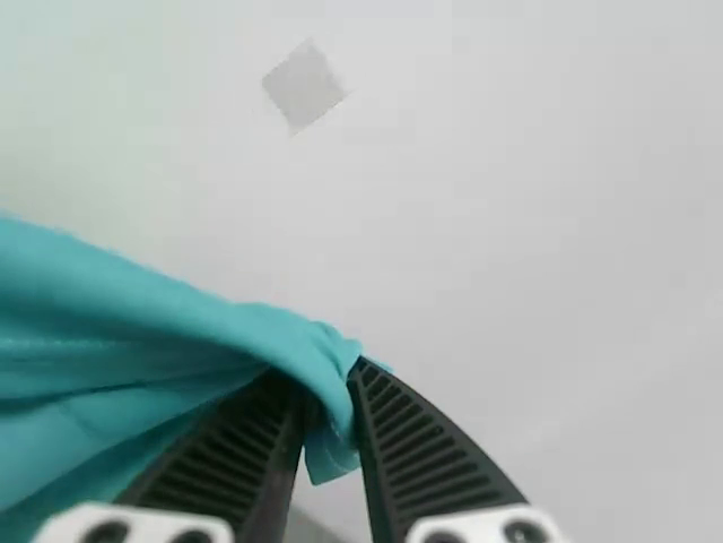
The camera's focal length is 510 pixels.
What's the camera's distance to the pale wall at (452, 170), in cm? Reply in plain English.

49.3 centimetres.

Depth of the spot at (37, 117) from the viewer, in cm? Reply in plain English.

45.4 centimetres.

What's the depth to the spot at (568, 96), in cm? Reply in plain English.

It's roughly 47.2 centimetres from the lens.

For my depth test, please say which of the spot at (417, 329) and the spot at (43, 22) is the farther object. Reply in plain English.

It would be the spot at (417, 329).

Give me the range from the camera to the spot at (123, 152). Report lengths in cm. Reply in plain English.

Close to 47.5 centimetres.

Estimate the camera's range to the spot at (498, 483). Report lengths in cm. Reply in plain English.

Its depth is about 8.5 centimetres.

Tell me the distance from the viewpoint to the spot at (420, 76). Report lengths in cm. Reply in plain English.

Its depth is about 46.2 centimetres.

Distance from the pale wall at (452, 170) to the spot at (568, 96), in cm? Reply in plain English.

~12.3 centimetres

